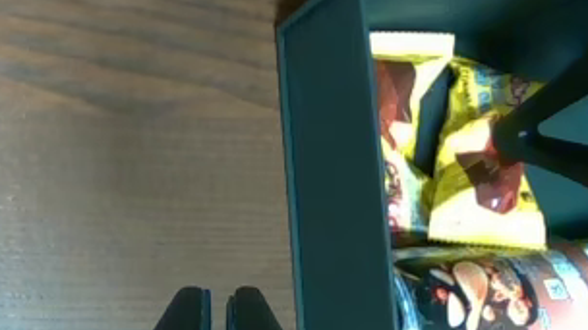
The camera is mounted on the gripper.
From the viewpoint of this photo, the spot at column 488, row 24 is 32.0cm away.
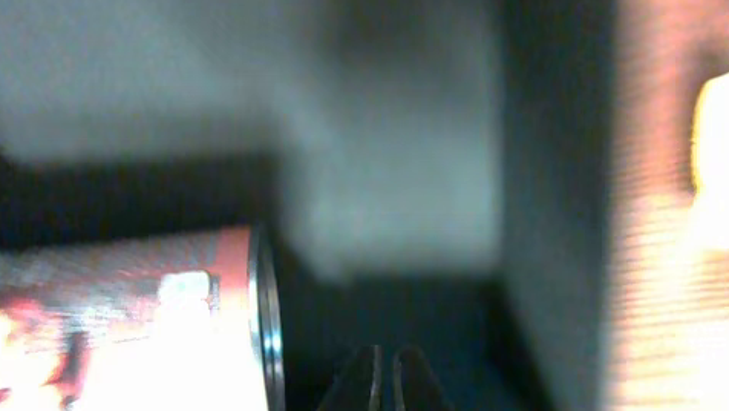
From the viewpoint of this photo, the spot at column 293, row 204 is 18.4cm away.
